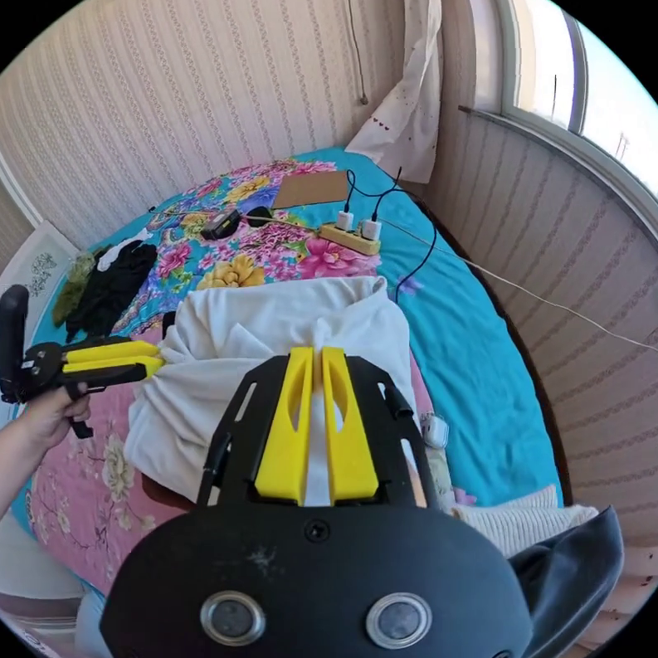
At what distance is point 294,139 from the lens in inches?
46.10

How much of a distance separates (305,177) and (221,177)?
595 mm

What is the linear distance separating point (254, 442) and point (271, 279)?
66.9 cm

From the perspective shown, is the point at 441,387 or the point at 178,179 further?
the point at 178,179

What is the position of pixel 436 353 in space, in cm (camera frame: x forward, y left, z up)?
(52.0, -25.8, -5.6)

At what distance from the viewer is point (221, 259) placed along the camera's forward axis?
76.4cm

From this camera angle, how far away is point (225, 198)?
1.01 meters

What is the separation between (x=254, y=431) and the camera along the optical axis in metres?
0.07

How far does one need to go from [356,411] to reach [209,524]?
0.195 feet

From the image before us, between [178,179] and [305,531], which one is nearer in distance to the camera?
[305,531]

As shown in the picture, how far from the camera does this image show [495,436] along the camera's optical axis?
390 mm

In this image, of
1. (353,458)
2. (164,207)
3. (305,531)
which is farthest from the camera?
(164,207)

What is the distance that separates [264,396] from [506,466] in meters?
0.55

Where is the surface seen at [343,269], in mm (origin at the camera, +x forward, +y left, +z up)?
(689, -45, 180)

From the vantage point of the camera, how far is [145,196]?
1.10 m

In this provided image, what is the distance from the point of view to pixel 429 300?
23.72 inches

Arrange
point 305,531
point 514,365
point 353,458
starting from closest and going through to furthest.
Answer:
point 305,531 → point 353,458 → point 514,365

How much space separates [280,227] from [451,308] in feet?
2.13

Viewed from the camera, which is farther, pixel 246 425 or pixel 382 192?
pixel 382 192

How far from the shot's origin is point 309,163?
1.12 meters

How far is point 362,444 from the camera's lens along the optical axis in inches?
2.68

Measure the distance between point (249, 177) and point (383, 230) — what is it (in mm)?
872

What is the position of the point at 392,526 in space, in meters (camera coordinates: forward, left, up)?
(0.041, -0.015, -0.045)
